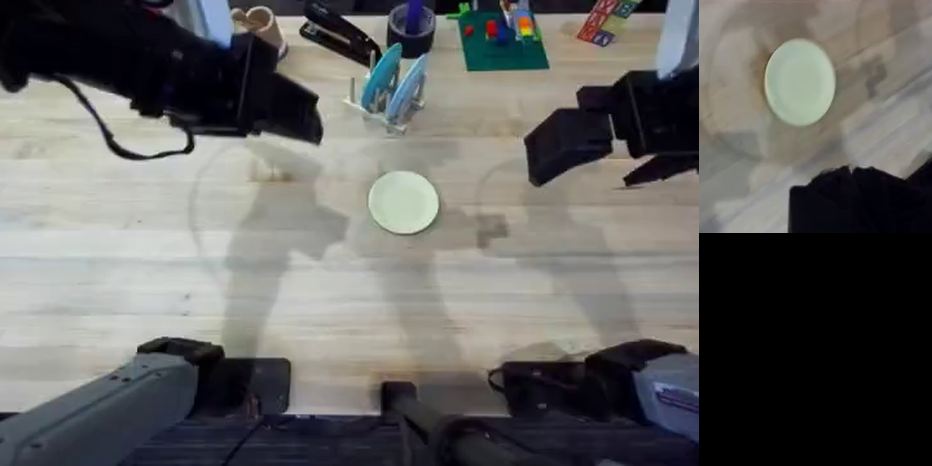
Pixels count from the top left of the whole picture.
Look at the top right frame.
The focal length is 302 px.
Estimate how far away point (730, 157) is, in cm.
39.0
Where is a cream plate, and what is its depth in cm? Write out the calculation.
Location: (800, 82)
Edges: (800, 38), (800, 126)
Size in the image = 126 − 38 = 88 px
Actual size ≈ 12.0 cm
Depth = focal length × actual size ÷ size in the image = 302 × 12.0 ÷ 88 = 41.2 cm
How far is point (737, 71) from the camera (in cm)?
38.3
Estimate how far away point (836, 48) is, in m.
0.451
